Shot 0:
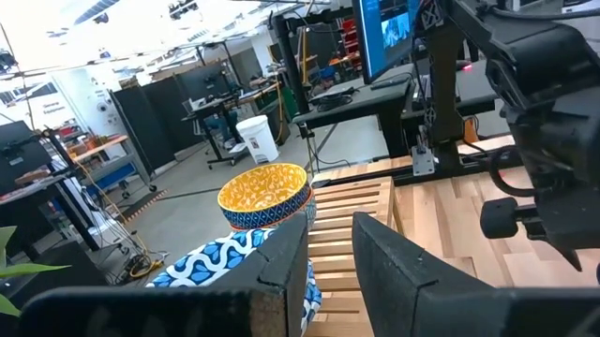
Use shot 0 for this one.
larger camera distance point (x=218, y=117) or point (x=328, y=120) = point (x=218, y=117)
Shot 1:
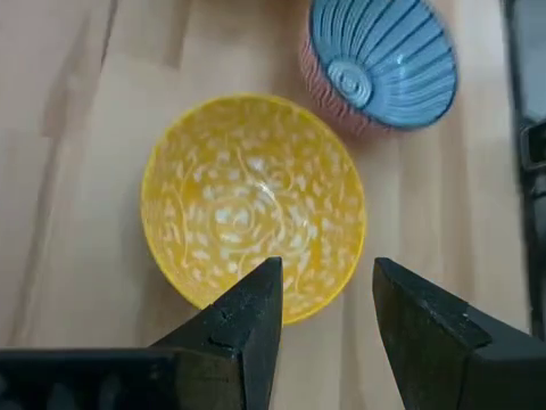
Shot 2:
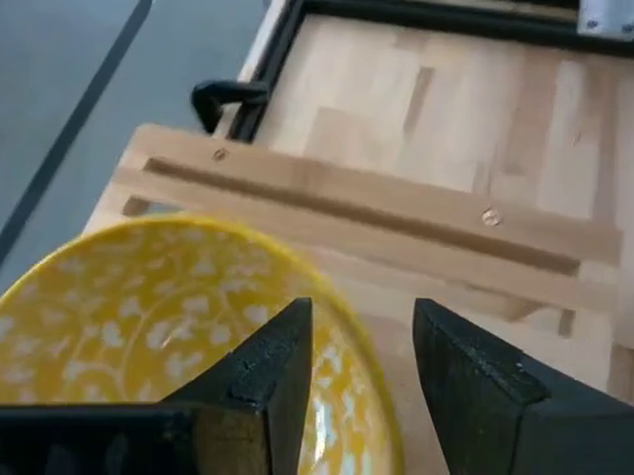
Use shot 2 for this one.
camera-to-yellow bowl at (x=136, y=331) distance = 0.14 m
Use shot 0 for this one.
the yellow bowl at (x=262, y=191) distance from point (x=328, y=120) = 0.86 m
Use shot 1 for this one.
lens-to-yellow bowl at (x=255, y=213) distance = 0.23 m
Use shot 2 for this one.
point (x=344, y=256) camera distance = 0.21 m
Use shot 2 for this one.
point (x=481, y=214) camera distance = 0.20 m
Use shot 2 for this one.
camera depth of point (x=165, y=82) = 1.46 m
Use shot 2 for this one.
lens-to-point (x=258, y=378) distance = 0.07 m
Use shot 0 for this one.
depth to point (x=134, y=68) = 5.12 m
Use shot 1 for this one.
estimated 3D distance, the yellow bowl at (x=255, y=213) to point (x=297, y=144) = 0.05 m
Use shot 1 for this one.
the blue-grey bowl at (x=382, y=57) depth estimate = 0.29 m
